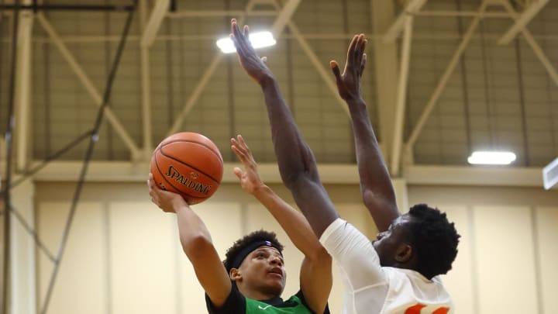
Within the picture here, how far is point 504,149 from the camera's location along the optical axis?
17.6 metres

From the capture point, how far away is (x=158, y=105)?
16.8 m

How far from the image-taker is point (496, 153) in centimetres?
1734

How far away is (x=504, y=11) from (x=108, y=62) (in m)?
7.24

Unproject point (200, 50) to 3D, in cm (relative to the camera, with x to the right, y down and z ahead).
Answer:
(-136, -184, 1700)

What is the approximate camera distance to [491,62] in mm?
17812

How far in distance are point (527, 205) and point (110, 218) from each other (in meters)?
7.33

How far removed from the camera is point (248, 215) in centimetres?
1650

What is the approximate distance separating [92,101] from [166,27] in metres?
1.86

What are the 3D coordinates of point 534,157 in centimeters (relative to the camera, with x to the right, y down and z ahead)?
(461, 1, 1772)

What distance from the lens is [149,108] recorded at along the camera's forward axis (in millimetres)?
16422

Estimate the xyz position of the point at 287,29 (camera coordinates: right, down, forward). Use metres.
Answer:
(0.16, -2.27, 17.50)

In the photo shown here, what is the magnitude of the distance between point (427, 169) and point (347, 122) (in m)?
1.63

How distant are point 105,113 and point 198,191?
11611 mm

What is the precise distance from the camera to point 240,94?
1708cm

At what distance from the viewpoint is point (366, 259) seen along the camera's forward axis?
12.3 ft

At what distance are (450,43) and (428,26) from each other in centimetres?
51

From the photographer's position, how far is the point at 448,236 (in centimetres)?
400
